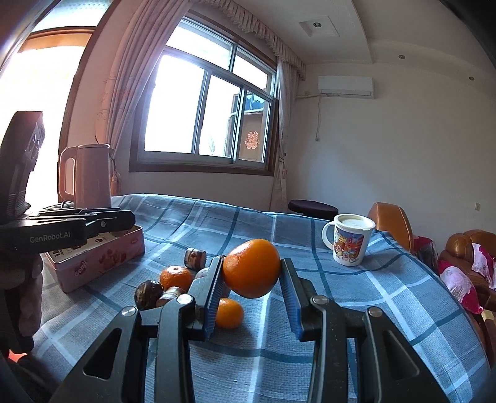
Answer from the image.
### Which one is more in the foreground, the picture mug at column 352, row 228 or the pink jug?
picture mug

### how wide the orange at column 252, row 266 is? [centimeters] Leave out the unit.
3.5

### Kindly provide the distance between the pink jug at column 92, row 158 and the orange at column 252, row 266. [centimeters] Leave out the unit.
58.1

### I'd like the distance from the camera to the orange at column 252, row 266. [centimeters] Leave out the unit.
10.2

